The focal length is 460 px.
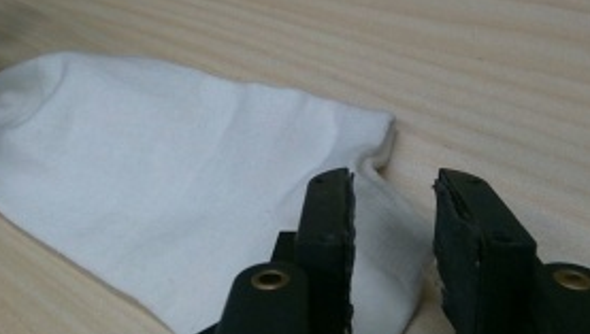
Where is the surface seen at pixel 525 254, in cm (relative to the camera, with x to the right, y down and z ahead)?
(3.5, 1.3, 6.6)

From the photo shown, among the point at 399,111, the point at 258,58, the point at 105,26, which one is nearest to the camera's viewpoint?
the point at 399,111

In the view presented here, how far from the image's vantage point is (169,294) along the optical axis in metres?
0.14

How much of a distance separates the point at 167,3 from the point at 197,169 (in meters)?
0.09

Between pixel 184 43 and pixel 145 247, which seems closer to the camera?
pixel 145 247

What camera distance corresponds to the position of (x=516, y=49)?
0.15 m

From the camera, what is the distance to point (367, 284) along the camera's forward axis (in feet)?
0.41

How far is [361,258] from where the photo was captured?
0.425 feet

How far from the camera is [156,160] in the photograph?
6.66 inches

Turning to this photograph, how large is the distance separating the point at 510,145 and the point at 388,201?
0.136ft

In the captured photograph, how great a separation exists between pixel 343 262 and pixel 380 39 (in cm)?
11.4

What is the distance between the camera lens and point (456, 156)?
0.14 metres

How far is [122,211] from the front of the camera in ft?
0.53

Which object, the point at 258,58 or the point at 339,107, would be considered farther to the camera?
the point at 258,58

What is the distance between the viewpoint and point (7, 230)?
0.572 feet

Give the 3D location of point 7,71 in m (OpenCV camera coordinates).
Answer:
(-0.124, -0.042, 0.218)

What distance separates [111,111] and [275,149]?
2.84 inches

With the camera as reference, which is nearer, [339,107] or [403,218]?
[403,218]

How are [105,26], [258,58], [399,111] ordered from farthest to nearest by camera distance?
1. [105,26]
2. [258,58]
3. [399,111]

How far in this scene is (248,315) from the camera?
63 mm

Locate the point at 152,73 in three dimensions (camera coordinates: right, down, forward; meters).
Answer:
(-0.055, -0.037, 0.191)

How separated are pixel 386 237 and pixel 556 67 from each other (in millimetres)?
80

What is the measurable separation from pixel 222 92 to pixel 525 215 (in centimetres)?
11.2
